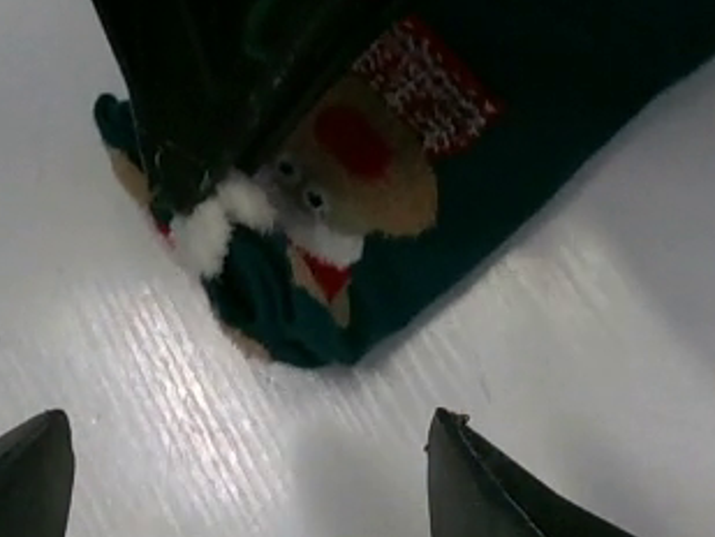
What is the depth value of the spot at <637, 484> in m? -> 0.204 m
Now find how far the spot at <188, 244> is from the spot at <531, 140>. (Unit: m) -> 0.083 m
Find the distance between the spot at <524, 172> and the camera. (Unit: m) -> 0.218 m
